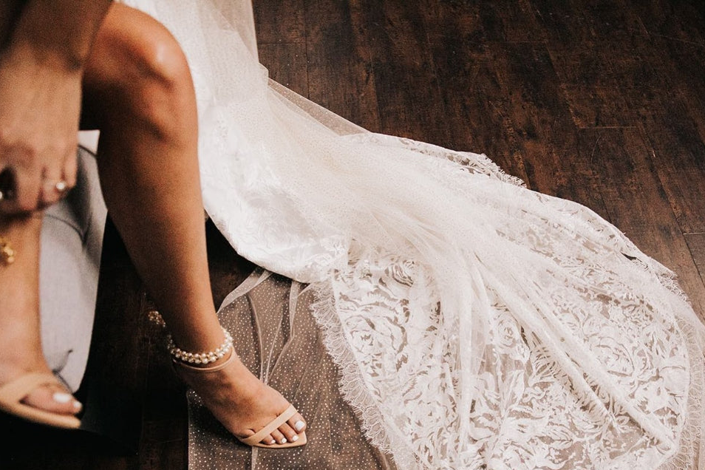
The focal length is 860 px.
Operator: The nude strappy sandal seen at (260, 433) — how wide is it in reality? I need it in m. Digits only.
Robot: 0.092
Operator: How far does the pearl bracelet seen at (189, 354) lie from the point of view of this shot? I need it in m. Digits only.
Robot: 0.934
